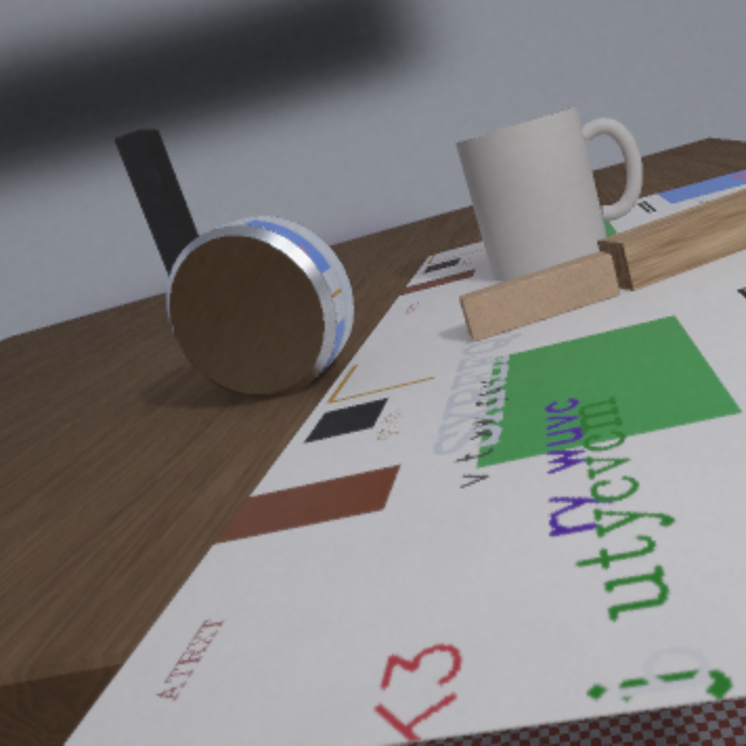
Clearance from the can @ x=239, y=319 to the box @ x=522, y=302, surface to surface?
52mm
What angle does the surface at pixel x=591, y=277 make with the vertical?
0 deg
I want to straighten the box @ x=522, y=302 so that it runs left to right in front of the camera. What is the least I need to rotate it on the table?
2 deg
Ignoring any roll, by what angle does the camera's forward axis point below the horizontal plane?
15 deg
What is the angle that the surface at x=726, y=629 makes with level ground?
0 deg
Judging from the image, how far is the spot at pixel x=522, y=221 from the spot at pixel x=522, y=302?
101mm
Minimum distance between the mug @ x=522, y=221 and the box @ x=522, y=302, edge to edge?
74mm
